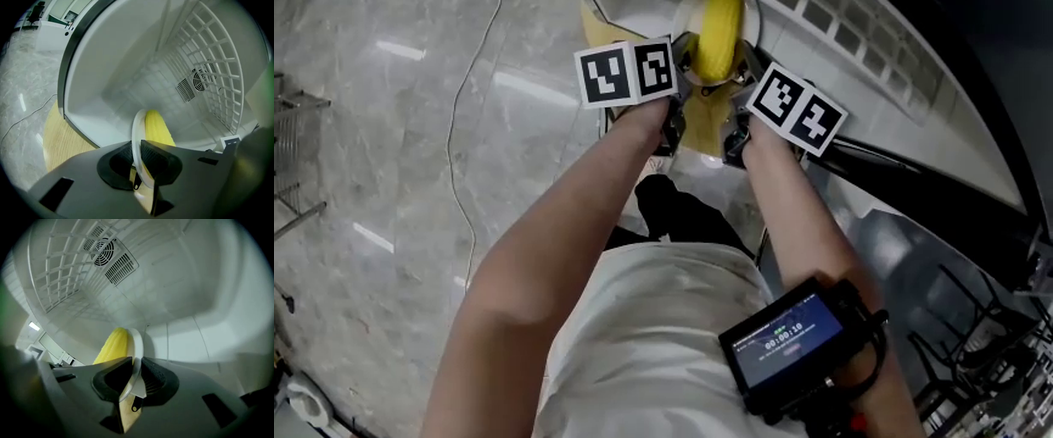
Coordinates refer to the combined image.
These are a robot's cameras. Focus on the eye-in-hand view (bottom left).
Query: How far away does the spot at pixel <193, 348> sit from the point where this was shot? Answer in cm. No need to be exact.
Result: 8 cm.
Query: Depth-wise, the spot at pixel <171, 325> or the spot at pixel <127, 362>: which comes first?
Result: The spot at pixel <127, 362>.
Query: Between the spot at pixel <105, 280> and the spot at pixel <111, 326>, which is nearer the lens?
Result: The spot at pixel <105, 280>.
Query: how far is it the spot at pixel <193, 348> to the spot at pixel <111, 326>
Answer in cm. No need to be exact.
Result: 30 cm.
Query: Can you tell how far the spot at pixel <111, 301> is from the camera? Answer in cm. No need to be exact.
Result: 22 cm.
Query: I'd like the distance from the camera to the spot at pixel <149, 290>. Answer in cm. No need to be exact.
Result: 16 cm.
